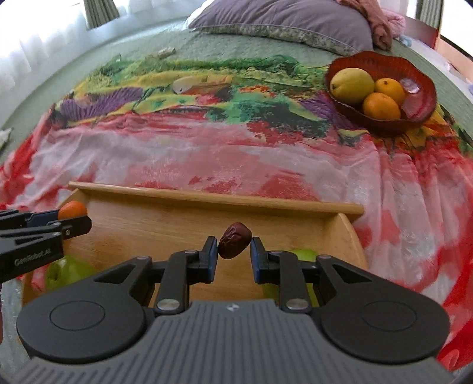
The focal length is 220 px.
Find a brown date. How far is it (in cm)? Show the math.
Position in the image: (235, 239)
Edges: (221, 256), (246, 226)
Apparent size = sqrt((246 - 221)^2 + (256 - 226)^2) = 39 px
Actual size ≈ 2.6 cm
Distance = focal length * actual size / apparent size = 220 * 2.6 / 39 = 14.7 cm
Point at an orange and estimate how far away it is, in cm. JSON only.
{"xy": [378, 105], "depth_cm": 27.5}
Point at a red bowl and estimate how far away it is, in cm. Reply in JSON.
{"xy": [372, 64], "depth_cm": 33.0}
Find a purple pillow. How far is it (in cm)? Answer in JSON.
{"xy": [325, 24], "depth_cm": 47.8}
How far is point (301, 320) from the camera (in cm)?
4.9
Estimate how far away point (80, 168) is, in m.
0.295
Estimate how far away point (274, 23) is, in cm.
54.6
